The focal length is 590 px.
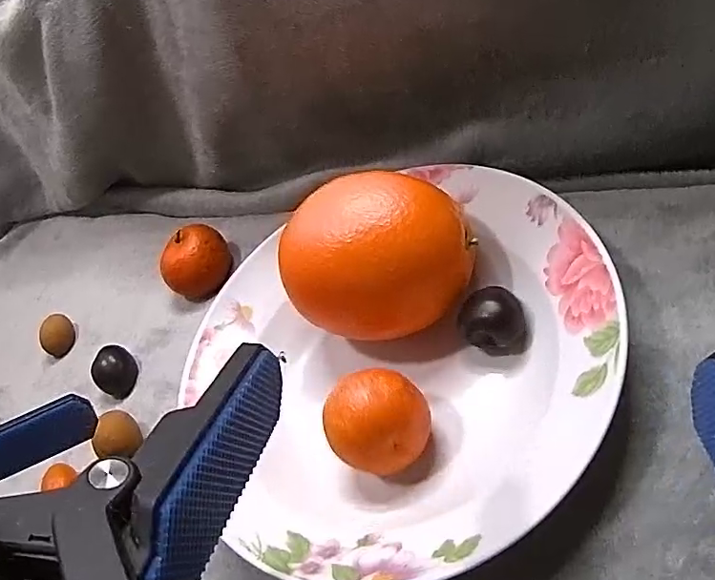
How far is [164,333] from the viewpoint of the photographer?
1.056ft

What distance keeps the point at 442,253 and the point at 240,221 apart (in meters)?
0.183

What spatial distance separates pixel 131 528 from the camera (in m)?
0.076

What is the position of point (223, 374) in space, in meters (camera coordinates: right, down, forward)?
(-0.026, 0.016, 0.110)

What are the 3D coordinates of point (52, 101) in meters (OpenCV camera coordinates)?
(-0.208, -0.113, 0.340)

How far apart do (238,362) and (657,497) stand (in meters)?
0.134

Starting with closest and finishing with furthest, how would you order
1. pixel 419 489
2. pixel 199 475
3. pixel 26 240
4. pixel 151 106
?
pixel 199 475 → pixel 419 489 → pixel 151 106 → pixel 26 240

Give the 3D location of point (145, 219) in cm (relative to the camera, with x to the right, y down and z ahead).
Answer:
(-15.5, -4.5, 40.6)

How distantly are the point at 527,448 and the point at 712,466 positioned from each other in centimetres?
6.0

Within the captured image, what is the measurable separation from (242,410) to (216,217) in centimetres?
28.7

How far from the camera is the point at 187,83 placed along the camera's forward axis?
0.298 m

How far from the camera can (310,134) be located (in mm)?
296

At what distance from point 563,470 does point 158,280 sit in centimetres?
27.5

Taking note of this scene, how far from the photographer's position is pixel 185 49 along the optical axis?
0.273 m

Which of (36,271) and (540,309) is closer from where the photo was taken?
(540,309)

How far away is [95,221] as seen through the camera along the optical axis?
17.44 inches

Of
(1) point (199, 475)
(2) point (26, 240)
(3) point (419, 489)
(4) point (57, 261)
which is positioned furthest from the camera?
(2) point (26, 240)

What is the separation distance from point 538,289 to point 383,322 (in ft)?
0.191

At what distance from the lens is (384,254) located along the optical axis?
0.653 ft

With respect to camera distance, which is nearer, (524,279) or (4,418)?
(524,279)

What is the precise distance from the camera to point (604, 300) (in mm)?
178

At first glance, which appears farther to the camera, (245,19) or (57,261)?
(57,261)

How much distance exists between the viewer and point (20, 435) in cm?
19.5
